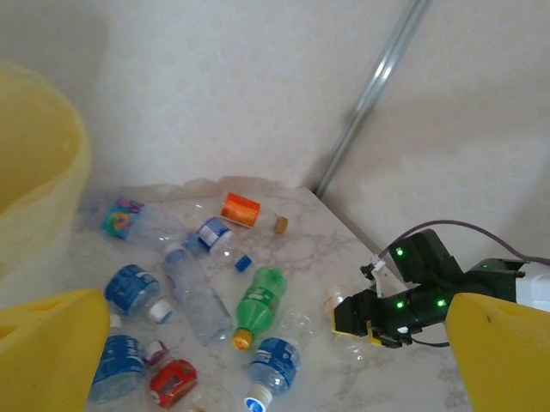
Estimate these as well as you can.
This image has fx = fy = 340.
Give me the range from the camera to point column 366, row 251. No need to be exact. I'd estimate 86 centimeters.
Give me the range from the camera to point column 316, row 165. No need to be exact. I'd estimate 96 centimeters.
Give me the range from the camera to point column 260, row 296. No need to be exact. I'd estimate 53 centimeters.
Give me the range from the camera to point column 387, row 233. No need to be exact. I'd estimate 89 centimeters.
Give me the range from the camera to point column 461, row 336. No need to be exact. I'd estimate 9 centimeters.
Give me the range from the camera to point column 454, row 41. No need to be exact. I'd estimate 71 centimeters.
